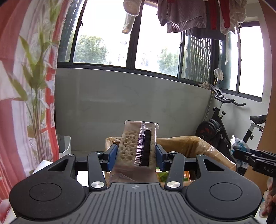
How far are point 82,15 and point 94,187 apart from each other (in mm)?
1808

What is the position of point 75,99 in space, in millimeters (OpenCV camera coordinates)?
(-671, -191, 1313)

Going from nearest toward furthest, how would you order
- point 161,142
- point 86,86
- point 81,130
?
point 161,142 → point 86,86 → point 81,130

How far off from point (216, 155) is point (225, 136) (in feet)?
4.409

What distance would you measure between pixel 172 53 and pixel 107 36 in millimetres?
935

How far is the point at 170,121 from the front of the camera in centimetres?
176.3

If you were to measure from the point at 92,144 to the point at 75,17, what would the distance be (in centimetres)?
167.3

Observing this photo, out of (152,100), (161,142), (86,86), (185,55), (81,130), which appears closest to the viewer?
(161,142)

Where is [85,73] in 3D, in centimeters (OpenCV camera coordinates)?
(-55.0, -47.2, 127.6)

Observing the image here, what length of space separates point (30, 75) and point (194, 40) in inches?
90.97

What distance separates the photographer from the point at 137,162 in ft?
0.407

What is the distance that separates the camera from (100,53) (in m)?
1.386

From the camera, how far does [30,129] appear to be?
424mm

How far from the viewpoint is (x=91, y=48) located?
4.379 feet

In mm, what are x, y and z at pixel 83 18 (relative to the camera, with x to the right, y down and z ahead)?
(-644, -1221, 1164)

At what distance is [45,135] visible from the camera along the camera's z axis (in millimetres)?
565

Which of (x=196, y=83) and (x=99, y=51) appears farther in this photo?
(x=196, y=83)

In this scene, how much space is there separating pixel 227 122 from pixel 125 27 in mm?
1797

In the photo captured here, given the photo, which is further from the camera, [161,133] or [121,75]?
[161,133]

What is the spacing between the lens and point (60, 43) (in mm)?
1216

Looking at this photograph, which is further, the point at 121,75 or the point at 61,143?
the point at 121,75

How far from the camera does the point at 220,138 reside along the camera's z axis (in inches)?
55.13

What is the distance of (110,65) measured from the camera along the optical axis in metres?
1.466
